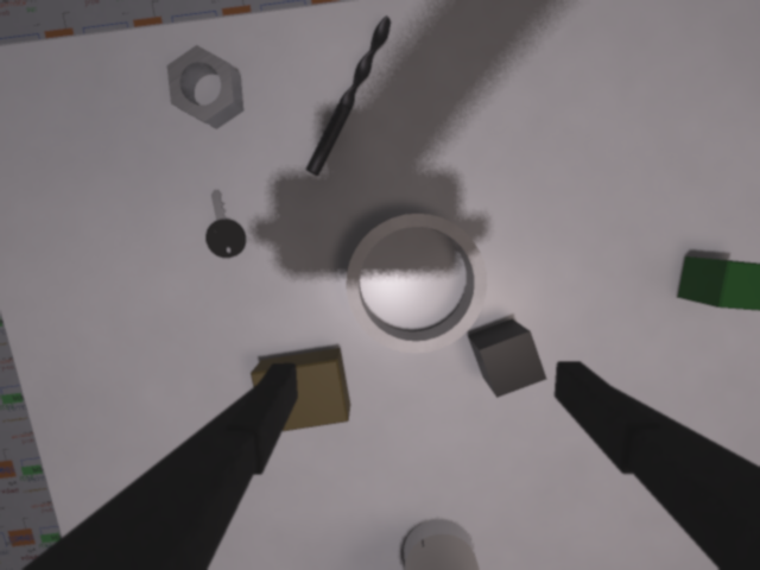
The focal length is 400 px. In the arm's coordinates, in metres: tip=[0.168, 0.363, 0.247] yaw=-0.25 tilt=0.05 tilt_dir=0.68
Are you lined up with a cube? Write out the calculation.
Cube: at (507, 358)
Going straight down, the gripper lands at: (394, 284)
Offset right in the image ≈ 0.071 m
Offset up in the image ≈ -0.045 m
Image right, in the arm's axes = (cos(yaw), sin(yaw)) = (cos(-0.25), sin(-0.25)) = (0.969, -0.247)
Image up, in the arm's axes = (-sin(yaw), cos(yaw)) = (0.247, 0.969)
Move = offset right · image right + offset up · image up = 0.071 · (0.969, -0.247) + (-0.045) · (0.247, 0.969) = (0.058, -0.061) m
Target = tip + move = (0.168, 0.363) + (0.058, -0.061) = (0.226, 0.302) m
Distance to move = √(0.058² + (-0.061)²) = 0.084 m
Lined up (within 0.02 m)? 0.084 ≥ 0.02, so no
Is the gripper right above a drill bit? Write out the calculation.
Drill bit: at (347, 100)
Going straight down, the gripper lands at: (394, 284)
Offset right in the image ≈ -0.029 m
Offset up in the image ≈ 0.123 m
Image right, in the arm's axes = (cos(yaw), sin(yaw)) = (cos(-0.25), sin(-0.25)) = (0.969, -0.247)
Image up, in the arm's axes = (-sin(yaw), cos(yaw)) = (0.247, 0.969)
Move = offset right · image right + offset up · image up = -0.029 · (0.969, -0.247) + 0.123 · (0.247, 0.969) = (0.002, 0.126) m
Target = tip + move = (0.168, 0.363) + (0.002, 0.126) = (0.170, 0.489) m
Distance to move = √(0.002² + 0.126²) = 0.126 m
Lined up (within 0.02 m)? 0.126 ≥ 0.02, so no
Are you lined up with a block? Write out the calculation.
Block: at (315, 388)
Going straight down, the gripper lands at: (394, 284)
Offset right in the image ≈ -0.054 m
Offset up in the image ≈ -0.066 m
Image right, in the arm's axes = (cos(yaw), sin(yaw)) = (cos(-0.25), sin(-0.25)) = (0.969, -0.247)
Image up, in the arm's axes = (-sin(yaw), cos(yaw)) = (0.247, 0.969)
Move = offset right · image right + offset up · image up = -0.054 · (0.969, -0.247) + (-0.066) · (0.247, 0.969) = (-0.069, -0.051) m
Target = tip + move = (0.168, 0.363) + (-0.069, -0.051) = (0.099, 0.312) m
Distance to move = √((-0.069)² + (-0.051)²) = 0.086 m
Lined up (within 0.02 m)? 0.086 ≥ 0.02, so no
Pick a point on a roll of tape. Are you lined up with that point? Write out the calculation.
Roll of tape: at (445, 328)
Going straight down, the gripper lands at: (394, 284)
Offset right in the image ≈ 0.035 m
Offset up in the image ≈ -0.029 m
Image right, in the arm's axes = (cos(yaw), sin(yaw)) = (cos(-0.25), sin(-0.25)) = (0.969, -0.247)
Image up, in the arm's axes = (-sin(yaw), cos(yaw)) = (0.247, 0.969)
Move = offset right · image right + offset up · image up = 0.035 · (0.969, -0.247) + (-0.029) · (0.247, 0.969) = (0.027, -0.037) m
Target = tip + move = (0.168, 0.363) + (0.027, -0.037) = (0.195, 0.326) m
Distance to move = √(0.027² + (-0.037)²) = 0.046 m
Lined up (within 0.02 m)? 0.046 ≥ 0.02, so no
